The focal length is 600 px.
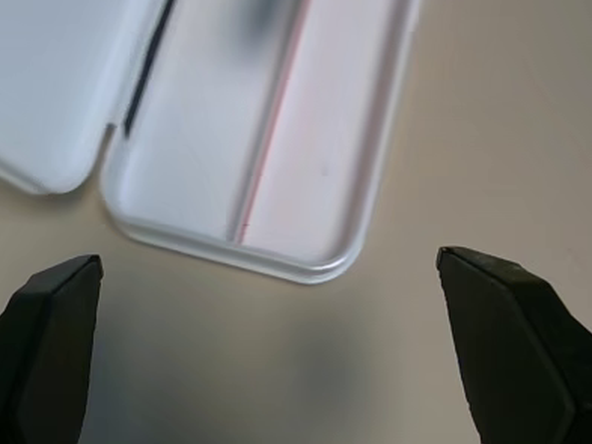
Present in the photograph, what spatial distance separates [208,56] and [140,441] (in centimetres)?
13.3

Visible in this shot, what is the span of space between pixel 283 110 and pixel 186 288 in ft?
0.233

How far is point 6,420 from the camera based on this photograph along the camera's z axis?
2.85 inches

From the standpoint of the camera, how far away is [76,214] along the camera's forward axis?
19.2cm

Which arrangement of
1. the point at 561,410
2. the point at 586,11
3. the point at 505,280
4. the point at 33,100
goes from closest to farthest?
the point at 561,410
the point at 505,280
the point at 33,100
the point at 586,11

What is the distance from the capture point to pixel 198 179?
0.653ft

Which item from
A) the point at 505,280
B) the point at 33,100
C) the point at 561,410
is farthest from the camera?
the point at 33,100

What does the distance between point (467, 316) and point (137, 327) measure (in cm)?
10.8

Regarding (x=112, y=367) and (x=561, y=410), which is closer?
(x=561, y=410)

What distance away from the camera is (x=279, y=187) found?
0.202 m

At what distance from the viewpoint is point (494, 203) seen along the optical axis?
20.8 cm

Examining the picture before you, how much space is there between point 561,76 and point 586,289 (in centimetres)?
7.9

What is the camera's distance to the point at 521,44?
230 millimetres

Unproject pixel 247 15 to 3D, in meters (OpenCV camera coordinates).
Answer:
(-0.018, -0.075, 0.221)

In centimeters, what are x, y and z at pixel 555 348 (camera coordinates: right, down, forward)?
(3.6, 1.8, 8.7)

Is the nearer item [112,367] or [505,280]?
[505,280]

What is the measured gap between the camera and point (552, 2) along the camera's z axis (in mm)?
238

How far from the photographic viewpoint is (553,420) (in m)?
0.082

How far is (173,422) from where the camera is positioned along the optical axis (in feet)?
0.572

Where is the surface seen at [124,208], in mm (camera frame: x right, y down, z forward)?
(-57, -5, 193)

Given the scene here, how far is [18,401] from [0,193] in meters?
0.136

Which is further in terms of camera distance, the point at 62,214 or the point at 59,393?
the point at 62,214
